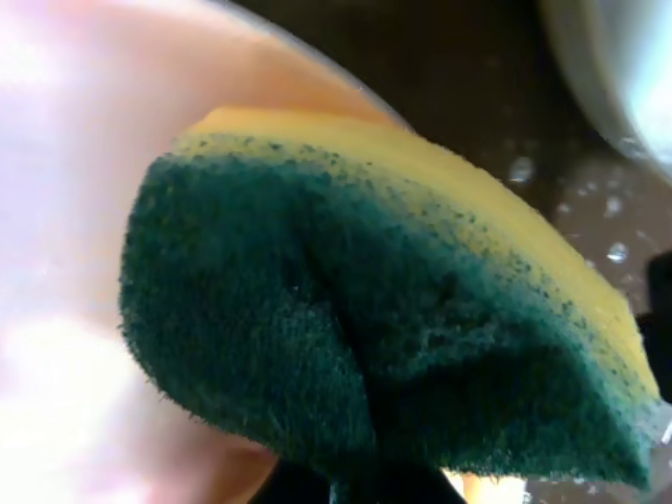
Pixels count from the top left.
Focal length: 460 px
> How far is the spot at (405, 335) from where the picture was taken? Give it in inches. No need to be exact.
3
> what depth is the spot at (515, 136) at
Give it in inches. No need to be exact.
4
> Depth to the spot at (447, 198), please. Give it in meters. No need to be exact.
0.07
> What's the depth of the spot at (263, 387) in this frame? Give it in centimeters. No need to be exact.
7
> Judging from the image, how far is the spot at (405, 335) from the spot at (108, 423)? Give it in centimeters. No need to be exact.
6
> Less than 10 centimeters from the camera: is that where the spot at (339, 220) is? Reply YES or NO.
YES
